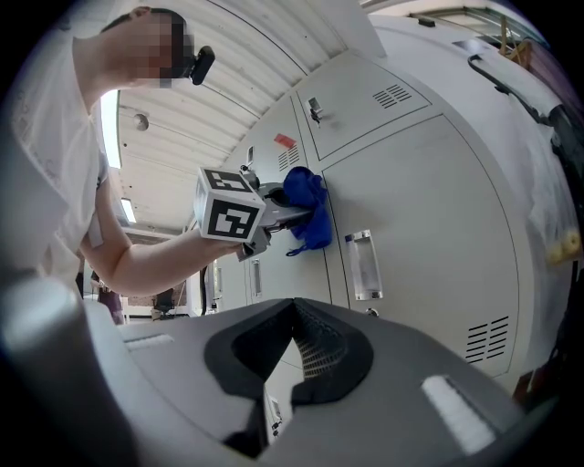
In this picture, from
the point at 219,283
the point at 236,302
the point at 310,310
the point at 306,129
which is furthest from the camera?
the point at 219,283

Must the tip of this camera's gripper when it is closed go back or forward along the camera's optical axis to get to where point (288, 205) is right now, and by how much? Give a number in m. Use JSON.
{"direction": "forward", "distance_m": 0.110}

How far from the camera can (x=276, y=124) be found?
43.0cm

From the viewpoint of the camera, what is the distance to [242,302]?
1.358 feet

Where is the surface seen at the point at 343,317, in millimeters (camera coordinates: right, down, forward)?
(31, 52, 74)

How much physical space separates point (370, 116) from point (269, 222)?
0.952 ft

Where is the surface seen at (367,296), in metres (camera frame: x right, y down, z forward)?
(0.111, 0.097, 0.182)

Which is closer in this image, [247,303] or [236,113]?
[247,303]

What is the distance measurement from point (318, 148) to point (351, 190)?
0.143 metres

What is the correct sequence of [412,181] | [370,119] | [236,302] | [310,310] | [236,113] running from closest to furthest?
[310,310] → [412,181] → [370,119] → [236,302] → [236,113]

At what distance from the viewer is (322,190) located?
223 mm

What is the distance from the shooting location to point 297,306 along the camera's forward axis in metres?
0.096

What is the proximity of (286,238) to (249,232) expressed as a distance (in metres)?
0.149

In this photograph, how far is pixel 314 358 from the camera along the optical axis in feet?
0.244

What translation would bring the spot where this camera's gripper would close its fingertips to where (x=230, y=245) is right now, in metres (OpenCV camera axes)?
(-0.091, -0.032, 0.097)

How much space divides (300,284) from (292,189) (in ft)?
0.602

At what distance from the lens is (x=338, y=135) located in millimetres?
257

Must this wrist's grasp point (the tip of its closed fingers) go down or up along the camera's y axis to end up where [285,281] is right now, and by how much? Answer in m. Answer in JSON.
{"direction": "down", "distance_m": 0.058}

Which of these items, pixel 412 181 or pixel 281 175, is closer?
pixel 412 181

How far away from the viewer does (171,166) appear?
171.0 cm

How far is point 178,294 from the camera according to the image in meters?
3.292

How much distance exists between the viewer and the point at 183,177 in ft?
6.689

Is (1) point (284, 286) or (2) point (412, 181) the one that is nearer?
(2) point (412, 181)

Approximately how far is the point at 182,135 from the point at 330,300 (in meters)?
2.350

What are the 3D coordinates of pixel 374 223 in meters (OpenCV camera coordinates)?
(0.124, -0.014, 0.193)

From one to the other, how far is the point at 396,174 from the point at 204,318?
0.275m

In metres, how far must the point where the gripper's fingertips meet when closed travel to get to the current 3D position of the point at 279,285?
0.216
